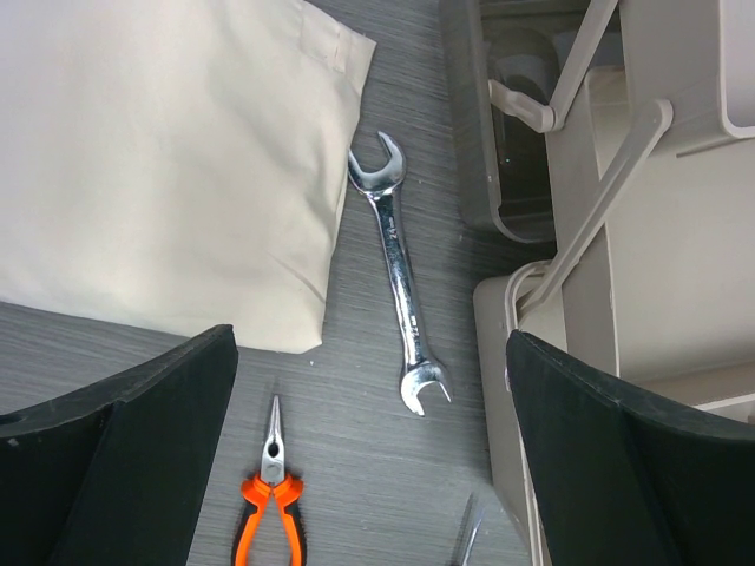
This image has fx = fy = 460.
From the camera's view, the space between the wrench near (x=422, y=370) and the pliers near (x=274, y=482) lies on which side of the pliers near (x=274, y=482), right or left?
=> Right
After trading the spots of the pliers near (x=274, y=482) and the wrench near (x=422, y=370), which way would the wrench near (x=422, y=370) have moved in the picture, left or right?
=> Left
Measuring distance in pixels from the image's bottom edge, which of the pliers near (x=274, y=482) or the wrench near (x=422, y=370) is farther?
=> The wrench
